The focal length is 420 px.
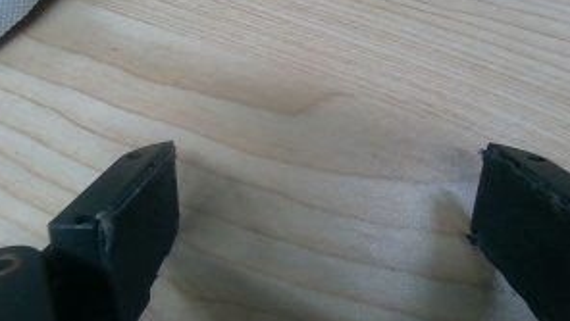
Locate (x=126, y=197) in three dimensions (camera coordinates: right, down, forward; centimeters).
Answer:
(-2.6, 0.6, 6.8)

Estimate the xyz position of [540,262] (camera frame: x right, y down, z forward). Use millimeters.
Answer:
(44, 17, 71)

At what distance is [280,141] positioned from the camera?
11.5 cm

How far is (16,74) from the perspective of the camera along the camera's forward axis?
0.126 metres

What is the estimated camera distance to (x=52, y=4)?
0.452 feet

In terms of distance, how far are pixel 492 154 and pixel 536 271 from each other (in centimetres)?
2.4

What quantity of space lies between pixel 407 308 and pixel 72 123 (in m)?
0.101

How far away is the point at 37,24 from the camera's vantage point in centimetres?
13.4

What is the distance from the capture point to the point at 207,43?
0.428 ft

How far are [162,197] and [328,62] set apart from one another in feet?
0.226

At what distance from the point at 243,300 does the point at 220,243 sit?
0.015m

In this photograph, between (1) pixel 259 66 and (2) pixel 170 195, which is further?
(1) pixel 259 66

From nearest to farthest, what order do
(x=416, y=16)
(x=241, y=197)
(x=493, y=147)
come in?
(x=493, y=147) < (x=241, y=197) < (x=416, y=16)

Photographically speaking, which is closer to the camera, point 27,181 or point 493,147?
point 493,147

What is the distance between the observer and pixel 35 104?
0.121 metres

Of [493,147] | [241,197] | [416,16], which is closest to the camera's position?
[493,147]

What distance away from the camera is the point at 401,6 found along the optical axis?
137 mm

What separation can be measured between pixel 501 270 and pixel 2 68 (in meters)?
0.145

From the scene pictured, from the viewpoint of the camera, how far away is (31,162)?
113 mm

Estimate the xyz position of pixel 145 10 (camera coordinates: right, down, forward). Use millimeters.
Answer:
(-46, -50, 137)

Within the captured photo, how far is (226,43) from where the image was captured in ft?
0.428

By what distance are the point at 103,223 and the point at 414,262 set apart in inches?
2.82

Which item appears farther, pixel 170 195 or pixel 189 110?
pixel 189 110
